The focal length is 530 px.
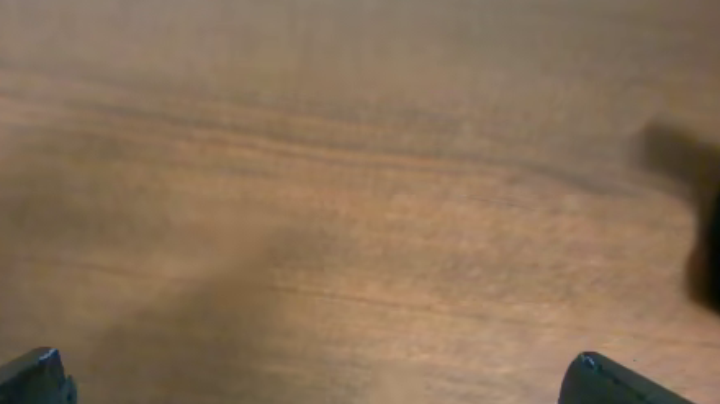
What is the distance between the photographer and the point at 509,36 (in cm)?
34.1

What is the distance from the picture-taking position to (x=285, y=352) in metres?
0.207

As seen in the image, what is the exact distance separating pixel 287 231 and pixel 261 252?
0.052 ft

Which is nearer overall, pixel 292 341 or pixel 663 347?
pixel 292 341

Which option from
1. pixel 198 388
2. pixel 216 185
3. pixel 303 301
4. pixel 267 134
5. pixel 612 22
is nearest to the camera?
pixel 198 388

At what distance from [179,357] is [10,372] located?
0.421 feet

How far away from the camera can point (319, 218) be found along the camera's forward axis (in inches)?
9.59

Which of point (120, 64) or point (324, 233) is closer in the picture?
point (324, 233)

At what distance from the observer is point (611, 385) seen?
0.280ft

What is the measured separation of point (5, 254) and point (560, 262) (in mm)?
242

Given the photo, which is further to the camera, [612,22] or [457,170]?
[612,22]

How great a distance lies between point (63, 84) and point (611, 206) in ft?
0.948

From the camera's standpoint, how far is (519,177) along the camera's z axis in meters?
0.275

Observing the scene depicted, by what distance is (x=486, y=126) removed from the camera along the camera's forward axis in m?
0.292

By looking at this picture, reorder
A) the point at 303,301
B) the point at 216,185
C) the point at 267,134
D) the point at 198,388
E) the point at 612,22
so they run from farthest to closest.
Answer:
the point at 612,22 > the point at 267,134 > the point at 216,185 > the point at 303,301 > the point at 198,388

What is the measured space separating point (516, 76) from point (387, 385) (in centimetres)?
20.1

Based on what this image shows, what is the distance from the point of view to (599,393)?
88 mm

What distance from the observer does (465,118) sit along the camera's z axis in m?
0.294

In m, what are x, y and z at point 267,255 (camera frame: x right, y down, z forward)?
(-0.040, 0.023, 0.229)

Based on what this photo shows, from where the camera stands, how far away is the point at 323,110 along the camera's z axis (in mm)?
283

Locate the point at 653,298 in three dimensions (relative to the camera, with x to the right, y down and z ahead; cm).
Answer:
(12.8, 4.2, 24.5)

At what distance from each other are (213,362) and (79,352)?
2.01 inches

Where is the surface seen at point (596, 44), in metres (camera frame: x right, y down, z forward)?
(0.150, -0.101, 0.348)
